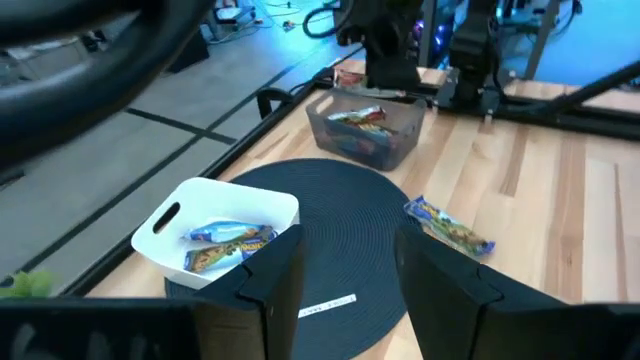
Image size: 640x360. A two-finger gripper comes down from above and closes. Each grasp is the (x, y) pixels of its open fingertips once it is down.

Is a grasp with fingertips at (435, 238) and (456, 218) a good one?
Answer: Yes

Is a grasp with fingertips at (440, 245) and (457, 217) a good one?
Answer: Yes

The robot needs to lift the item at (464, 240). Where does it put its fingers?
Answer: [[433, 240], [455, 216]]

